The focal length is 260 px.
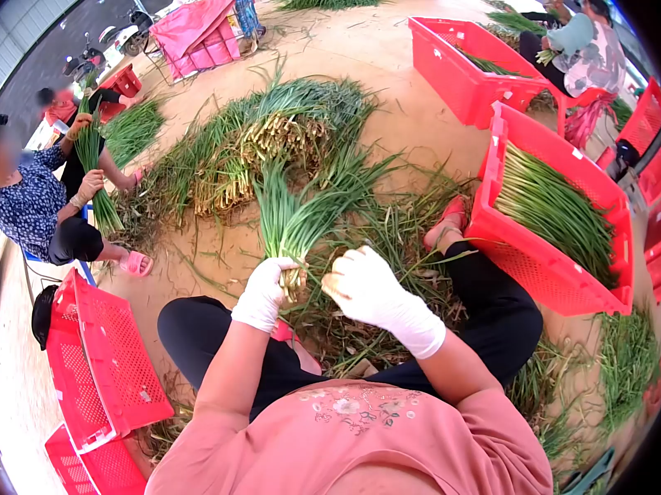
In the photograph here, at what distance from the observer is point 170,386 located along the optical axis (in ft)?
2.201

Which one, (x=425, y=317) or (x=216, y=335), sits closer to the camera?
(x=425, y=317)

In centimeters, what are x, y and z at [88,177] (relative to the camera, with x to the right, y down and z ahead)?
(-87.8, -26.0, 58.5)

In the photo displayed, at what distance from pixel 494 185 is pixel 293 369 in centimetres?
61.8

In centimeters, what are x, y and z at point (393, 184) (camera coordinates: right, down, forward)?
(22.0, -21.7, 84.5)

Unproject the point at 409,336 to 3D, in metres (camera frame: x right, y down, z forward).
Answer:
(0.104, 0.114, 0.304)

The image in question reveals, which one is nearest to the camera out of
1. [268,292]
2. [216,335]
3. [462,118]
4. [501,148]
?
[268,292]

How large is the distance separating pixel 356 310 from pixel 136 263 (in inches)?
38.19

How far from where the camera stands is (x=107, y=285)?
844mm

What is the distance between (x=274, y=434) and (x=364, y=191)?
74.4cm

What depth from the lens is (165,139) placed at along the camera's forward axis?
43.81 inches

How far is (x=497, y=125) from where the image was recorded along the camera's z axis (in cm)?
51.9

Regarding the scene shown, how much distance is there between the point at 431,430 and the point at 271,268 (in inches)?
12.79

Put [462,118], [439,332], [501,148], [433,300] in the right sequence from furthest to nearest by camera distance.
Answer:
1. [462,118]
2. [433,300]
3. [501,148]
4. [439,332]

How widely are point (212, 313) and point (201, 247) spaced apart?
1.630 feet

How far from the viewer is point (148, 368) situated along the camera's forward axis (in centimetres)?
66.4

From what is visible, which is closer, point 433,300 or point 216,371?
point 216,371

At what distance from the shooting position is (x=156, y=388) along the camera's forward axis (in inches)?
24.94

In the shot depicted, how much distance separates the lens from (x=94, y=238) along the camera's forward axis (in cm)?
61.4

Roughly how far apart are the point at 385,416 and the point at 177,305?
40.7 cm

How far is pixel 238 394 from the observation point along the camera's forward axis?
0.303 m

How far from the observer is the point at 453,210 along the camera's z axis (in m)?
0.702

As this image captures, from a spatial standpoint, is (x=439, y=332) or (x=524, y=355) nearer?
(x=439, y=332)
